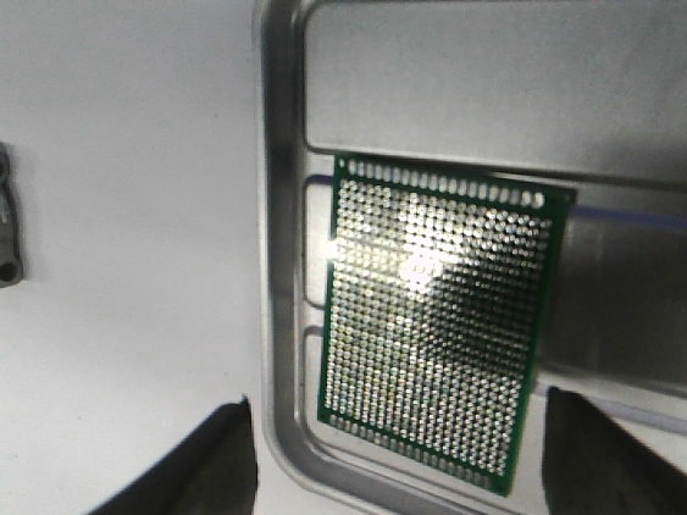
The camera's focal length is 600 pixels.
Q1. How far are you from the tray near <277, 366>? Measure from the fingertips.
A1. 0.073m

